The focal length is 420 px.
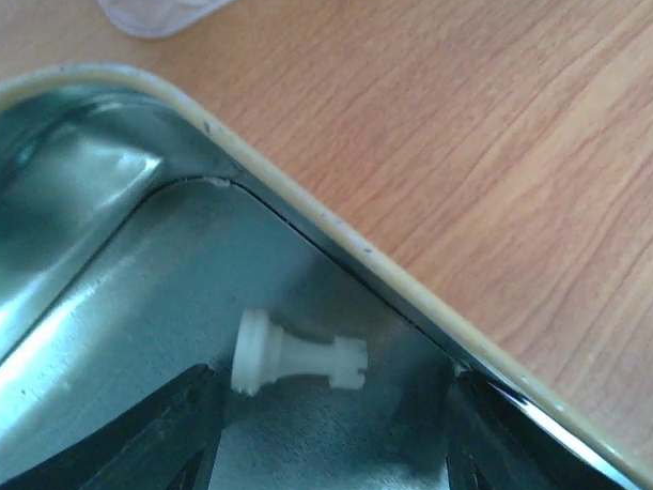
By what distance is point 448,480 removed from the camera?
9.5 centimetres

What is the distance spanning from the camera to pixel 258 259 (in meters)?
0.107

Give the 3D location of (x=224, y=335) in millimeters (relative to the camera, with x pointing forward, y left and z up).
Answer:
(105, 25, -23)

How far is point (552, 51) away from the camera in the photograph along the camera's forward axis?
0.112 m

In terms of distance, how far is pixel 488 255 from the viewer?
106 millimetres

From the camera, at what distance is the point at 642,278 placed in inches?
4.12

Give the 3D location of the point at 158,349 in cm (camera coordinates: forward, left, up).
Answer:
(10.4, 4.2, -2.6)

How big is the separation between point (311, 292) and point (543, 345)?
0.059m

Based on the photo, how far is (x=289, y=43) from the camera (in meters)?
0.113

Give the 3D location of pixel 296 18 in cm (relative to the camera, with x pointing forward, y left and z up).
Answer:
(11.4, 0.8, 6.2)

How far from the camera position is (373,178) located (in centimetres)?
10.8

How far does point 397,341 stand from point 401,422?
1.9 centimetres

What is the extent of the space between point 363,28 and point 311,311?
0.078 meters

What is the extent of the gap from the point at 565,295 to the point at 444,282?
0.102 feet

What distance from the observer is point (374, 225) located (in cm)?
10.7

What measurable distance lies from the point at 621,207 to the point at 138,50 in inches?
5.32

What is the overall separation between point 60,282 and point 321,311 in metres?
0.067

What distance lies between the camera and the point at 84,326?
0.346ft
